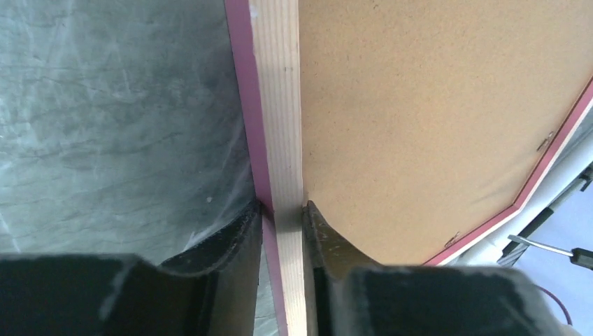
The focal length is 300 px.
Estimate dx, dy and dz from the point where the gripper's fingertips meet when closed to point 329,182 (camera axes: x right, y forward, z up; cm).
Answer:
(2.4, 1.4, 1.1)

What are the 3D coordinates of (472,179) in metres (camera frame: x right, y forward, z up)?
(0.158, 0.268, -0.009)

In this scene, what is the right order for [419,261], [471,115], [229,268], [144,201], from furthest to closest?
[419,261] > [471,115] > [144,201] > [229,268]

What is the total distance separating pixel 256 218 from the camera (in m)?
0.126

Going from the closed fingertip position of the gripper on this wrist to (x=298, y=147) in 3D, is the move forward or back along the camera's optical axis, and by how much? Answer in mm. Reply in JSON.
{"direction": "back", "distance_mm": 23}

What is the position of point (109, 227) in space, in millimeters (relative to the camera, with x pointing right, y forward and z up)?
(-72, 116, -22)

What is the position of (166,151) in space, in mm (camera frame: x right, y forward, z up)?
(-48, 111, 7)

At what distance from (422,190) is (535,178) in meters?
0.233

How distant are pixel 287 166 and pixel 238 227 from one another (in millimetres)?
36

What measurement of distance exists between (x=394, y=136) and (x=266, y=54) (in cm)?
10.0

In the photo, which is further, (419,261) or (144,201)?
(419,261)

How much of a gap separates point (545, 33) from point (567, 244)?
670 mm

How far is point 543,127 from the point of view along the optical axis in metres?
0.291

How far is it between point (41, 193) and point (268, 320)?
18.1cm

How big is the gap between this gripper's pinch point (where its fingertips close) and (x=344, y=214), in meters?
0.056

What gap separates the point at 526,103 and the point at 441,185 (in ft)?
0.306

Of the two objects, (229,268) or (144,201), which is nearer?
(229,268)

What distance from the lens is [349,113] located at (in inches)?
5.59

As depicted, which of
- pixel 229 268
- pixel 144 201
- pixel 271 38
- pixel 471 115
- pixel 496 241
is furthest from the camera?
pixel 496 241

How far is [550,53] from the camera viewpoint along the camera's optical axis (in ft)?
0.696

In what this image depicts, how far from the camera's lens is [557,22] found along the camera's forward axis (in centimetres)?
19.3

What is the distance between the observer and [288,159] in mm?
127

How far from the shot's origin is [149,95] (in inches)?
3.84

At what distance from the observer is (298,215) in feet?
0.497

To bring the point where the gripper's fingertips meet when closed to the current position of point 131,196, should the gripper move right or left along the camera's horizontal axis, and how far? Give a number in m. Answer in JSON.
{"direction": "left", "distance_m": 0.056}

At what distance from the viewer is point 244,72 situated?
10.4cm

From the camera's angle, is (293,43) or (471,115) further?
(471,115)
